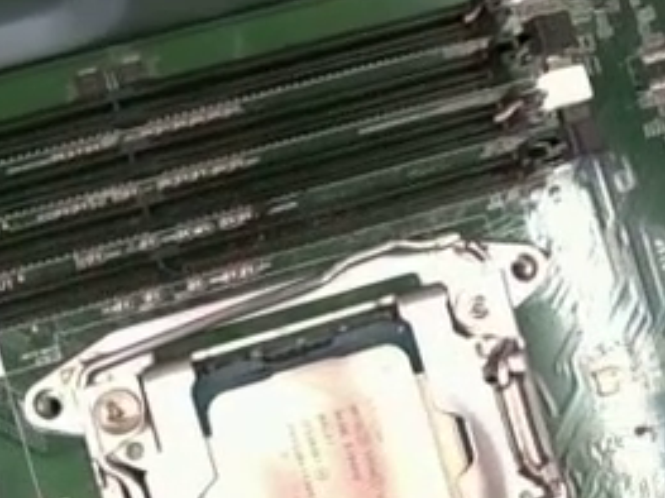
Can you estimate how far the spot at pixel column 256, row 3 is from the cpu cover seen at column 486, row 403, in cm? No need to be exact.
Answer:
9 cm
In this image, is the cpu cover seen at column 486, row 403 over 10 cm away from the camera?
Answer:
yes
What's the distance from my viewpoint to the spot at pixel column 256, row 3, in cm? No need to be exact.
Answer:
20 cm
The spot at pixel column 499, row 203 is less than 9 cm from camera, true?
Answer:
no
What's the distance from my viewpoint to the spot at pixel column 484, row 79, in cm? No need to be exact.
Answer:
20 cm
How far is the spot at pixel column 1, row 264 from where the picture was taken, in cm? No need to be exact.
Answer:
19 cm
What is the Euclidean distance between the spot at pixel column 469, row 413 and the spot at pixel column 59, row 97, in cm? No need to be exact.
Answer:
10 cm
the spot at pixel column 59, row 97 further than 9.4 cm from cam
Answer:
yes
